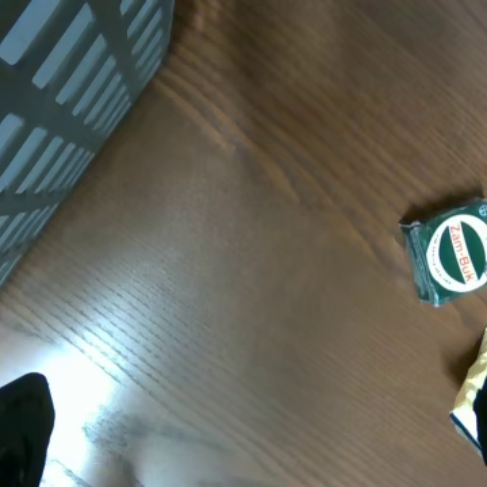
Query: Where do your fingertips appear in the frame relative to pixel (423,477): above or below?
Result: above
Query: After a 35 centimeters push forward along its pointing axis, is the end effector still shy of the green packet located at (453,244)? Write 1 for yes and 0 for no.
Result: 0
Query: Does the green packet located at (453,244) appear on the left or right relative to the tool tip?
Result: right
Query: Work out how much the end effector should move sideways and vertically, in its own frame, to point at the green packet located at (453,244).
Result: right 13.9 centimeters / down 6.6 centimeters
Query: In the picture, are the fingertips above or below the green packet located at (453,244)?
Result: below
